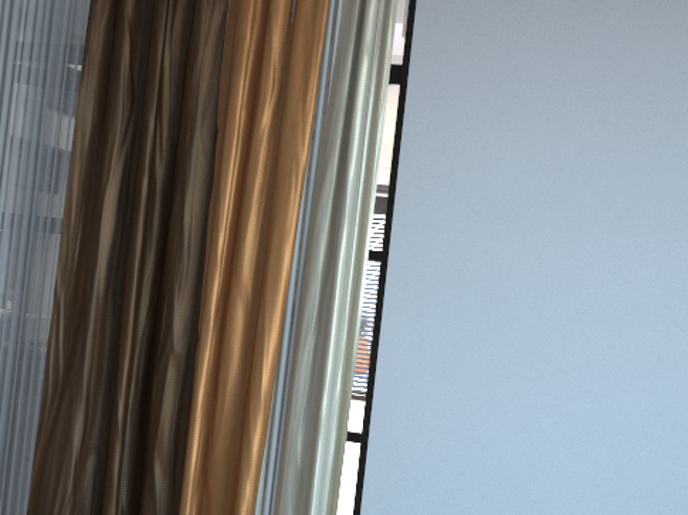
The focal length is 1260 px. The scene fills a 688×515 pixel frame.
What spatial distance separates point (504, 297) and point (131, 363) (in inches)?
39.0

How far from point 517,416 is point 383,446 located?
36 centimetres

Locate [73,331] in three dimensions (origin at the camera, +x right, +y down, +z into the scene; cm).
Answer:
(-72, 20, 332)

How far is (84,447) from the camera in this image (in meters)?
3.32

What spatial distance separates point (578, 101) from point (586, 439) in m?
0.85

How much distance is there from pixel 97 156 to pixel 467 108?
988 mm

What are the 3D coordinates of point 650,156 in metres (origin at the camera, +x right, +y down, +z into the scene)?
(0.76, -0.25, 3.13)

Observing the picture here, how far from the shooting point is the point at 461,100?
326 cm

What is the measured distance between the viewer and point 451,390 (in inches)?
127

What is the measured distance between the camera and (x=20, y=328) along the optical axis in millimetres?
3503

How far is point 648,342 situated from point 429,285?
57cm

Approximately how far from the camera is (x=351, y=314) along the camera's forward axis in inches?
128

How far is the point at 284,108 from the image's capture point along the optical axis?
3.28 m

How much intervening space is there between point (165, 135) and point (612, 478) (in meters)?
1.47

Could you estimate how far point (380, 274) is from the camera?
138 inches

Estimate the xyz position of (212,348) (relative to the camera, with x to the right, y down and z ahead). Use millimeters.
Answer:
(-349, 240, 3321)

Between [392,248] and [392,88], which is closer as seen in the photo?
[392,248]

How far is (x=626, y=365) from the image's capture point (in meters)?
3.12

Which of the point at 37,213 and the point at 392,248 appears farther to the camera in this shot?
the point at 37,213

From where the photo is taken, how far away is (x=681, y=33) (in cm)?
312

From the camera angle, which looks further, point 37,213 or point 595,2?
point 37,213
